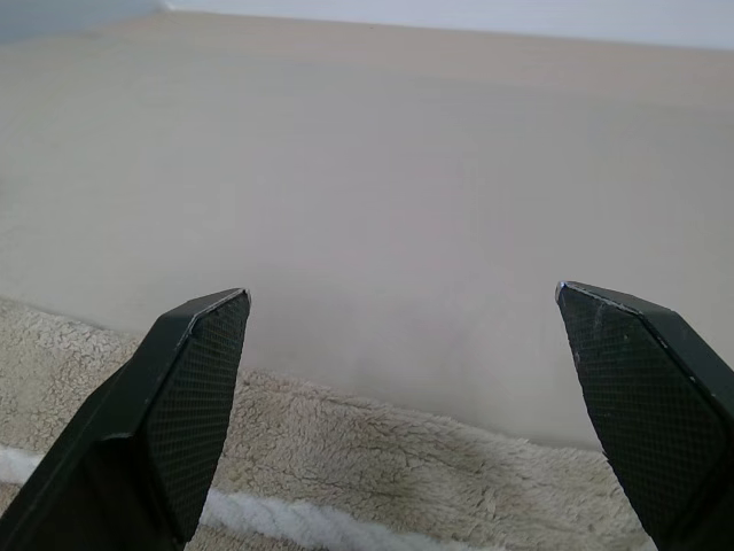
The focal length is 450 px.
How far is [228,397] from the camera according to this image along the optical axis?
0.294 ft

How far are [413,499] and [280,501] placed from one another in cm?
3.8

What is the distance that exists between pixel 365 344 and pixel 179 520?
0.364 ft

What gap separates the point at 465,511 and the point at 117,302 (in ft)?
0.543

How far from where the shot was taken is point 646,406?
0.072 meters

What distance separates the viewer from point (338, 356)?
0.168m

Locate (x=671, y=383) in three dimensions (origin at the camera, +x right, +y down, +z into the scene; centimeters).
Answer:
(4.5, 1.6, 6.6)

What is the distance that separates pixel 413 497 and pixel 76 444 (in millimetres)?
92

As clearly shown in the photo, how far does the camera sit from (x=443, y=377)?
159mm

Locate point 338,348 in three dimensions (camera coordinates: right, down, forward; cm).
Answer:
(-0.9, 2.8, 17.2)

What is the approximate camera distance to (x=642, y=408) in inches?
2.86

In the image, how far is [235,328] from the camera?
95 millimetres

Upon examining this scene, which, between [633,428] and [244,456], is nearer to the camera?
[633,428]

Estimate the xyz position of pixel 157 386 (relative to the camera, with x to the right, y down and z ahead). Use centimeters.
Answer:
(-2.8, 1.6, 6.2)

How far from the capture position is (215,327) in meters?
0.082

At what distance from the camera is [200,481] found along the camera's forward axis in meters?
0.074

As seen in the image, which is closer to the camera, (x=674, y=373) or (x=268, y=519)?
(x=674, y=373)

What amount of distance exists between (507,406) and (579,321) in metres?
0.064

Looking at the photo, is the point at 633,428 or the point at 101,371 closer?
the point at 633,428

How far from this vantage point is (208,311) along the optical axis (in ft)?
0.266

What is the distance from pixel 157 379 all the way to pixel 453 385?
0.372ft
